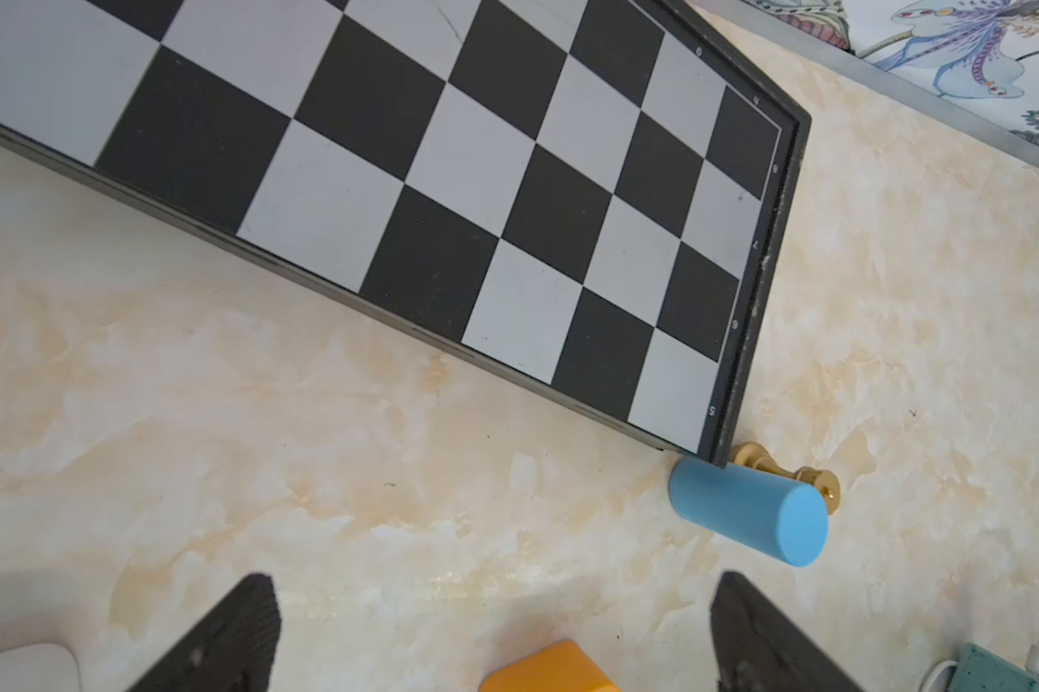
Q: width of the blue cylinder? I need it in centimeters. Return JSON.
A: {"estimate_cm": 3.0}
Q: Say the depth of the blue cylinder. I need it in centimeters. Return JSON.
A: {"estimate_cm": 20.7}
